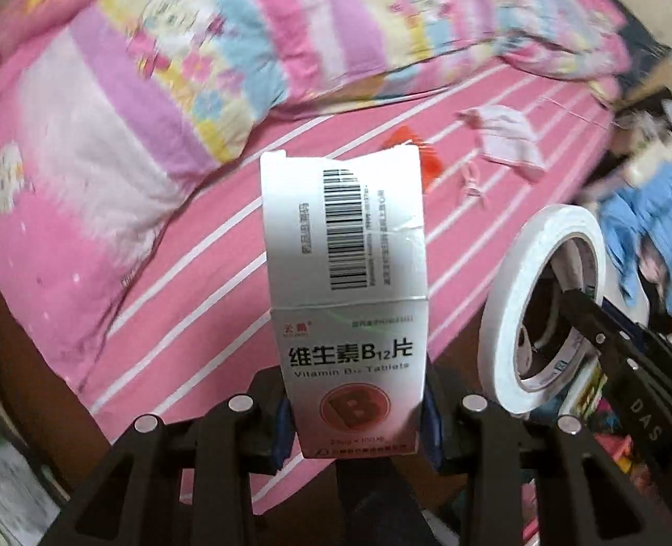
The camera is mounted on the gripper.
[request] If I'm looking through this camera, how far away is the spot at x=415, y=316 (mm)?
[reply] Approx. 77 millimetres.
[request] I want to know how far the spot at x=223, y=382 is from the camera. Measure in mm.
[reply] Approx. 394 millimetres.
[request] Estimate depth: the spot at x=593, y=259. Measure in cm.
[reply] Approx. 12.9 centimetres.
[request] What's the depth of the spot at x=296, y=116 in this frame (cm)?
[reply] Approx. 45.5 centimetres.
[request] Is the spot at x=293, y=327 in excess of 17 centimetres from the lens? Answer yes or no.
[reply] No.
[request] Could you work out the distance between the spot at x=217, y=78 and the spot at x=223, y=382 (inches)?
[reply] Approx. 14.7 inches.
